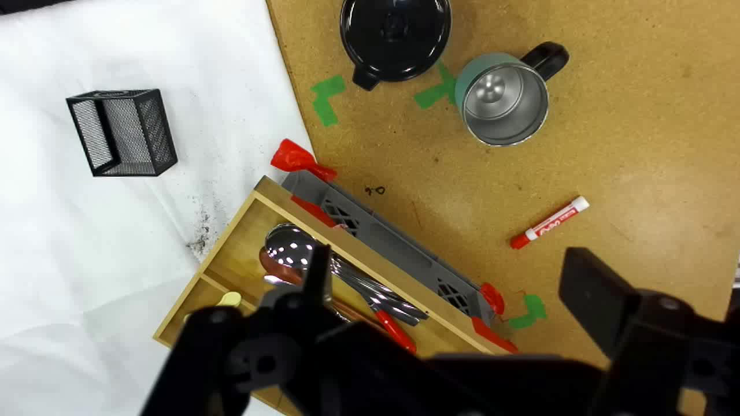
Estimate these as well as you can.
- what depth is the spot at pixel (x=230, y=373) at
a) 21.3 centimeters
b) 4.6 centimeters
c) 2.1 centimeters
d) 9.9 centimeters
- d
- What is the distance between the camera and the spot at pixel (x=139, y=356)?
a) 172.7 centimeters
b) 84.6 centimeters
- b
- how far away is the spot at pixel (x=626, y=126) from the camera in this shot
a) 55.4 centimeters
b) 86.1 centimeters
- a
- distance the spot at pixel (x=190, y=84) and the spot at pixel (x=230, y=373)
a) 33.7 centimeters
b) 58.3 centimeters
- b
